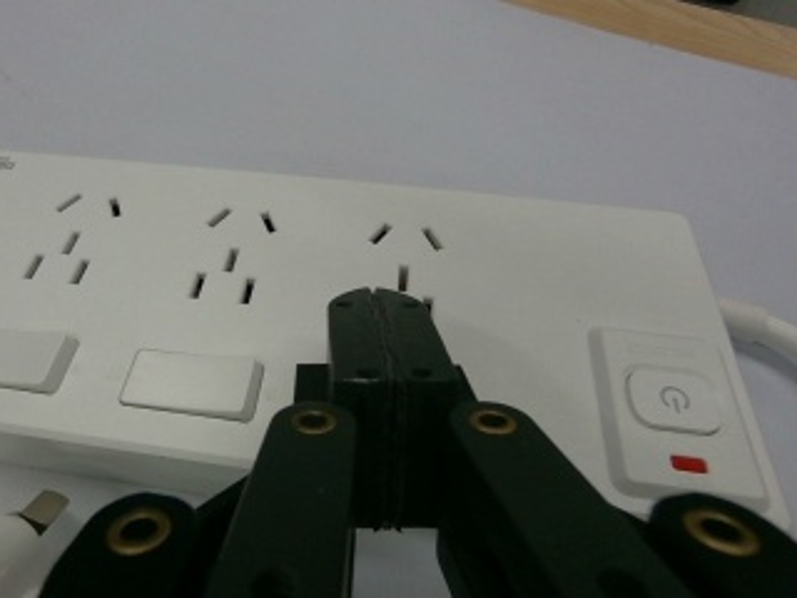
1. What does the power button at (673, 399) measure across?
1.8 cm
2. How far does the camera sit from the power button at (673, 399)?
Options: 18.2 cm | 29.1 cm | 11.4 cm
11.4 cm
